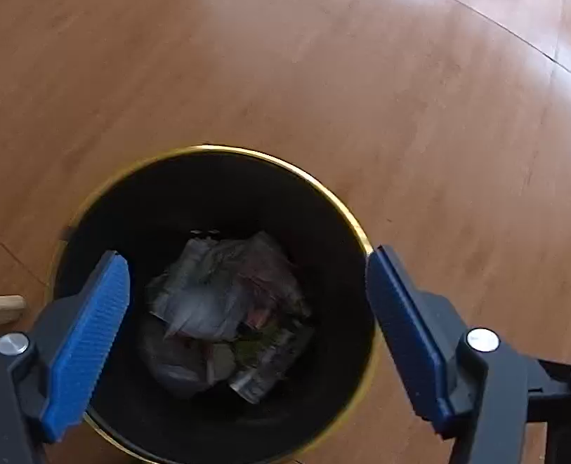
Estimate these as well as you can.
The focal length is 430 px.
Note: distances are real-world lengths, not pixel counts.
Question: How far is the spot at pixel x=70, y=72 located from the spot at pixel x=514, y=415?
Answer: Roughly 72.7 centimeters.

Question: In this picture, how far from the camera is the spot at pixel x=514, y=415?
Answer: 6.2 centimeters from the camera.

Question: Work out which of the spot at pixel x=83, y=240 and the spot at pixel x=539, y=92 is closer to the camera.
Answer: That would be the spot at pixel x=83, y=240.

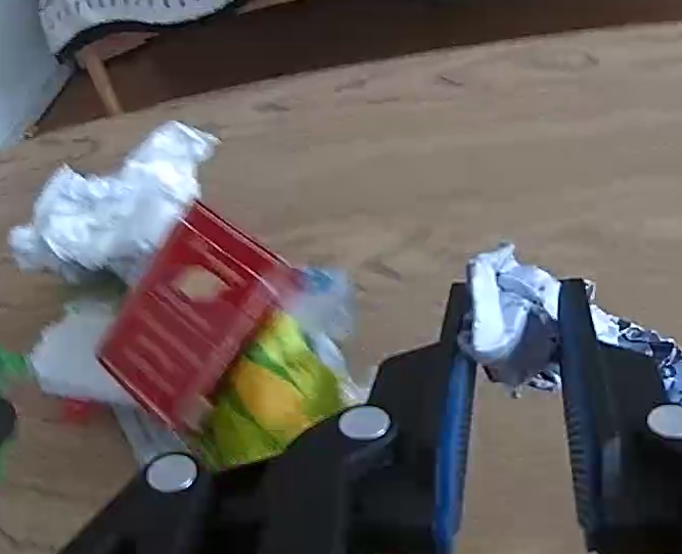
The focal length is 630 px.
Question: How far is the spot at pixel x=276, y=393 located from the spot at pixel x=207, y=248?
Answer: Roughly 6.7 centimeters.

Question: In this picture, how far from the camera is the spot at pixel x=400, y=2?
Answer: 152.4 centimeters from the camera.

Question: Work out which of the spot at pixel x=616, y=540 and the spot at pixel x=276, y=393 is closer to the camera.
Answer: That would be the spot at pixel x=616, y=540.

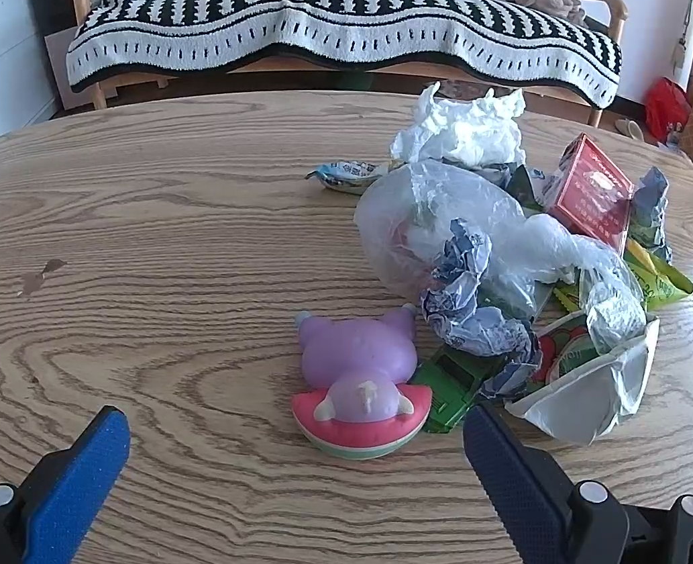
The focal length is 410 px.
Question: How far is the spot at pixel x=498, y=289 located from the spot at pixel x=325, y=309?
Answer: Roughly 9.9 centimeters.

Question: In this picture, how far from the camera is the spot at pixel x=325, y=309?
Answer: 24.1 centimeters from the camera.

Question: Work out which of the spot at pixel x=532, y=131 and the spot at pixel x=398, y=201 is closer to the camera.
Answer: That would be the spot at pixel x=398, y=201.

